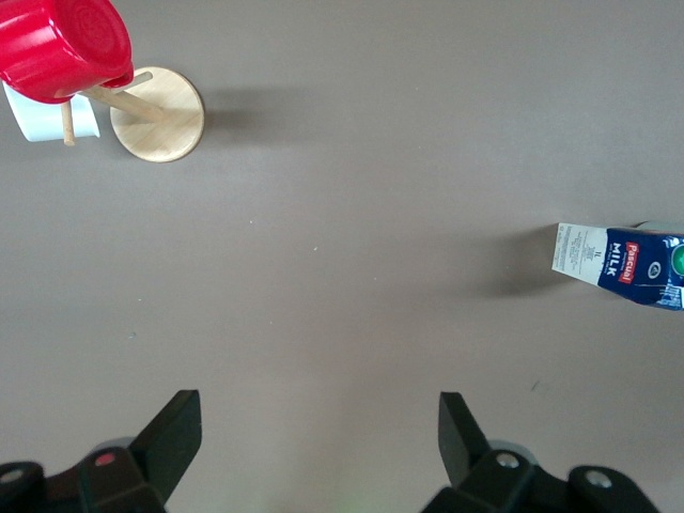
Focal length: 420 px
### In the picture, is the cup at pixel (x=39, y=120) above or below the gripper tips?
Above.

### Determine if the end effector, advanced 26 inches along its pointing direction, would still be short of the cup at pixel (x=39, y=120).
No.

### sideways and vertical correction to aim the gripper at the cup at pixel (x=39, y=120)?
11.7 inches left and 7.1 inches up.

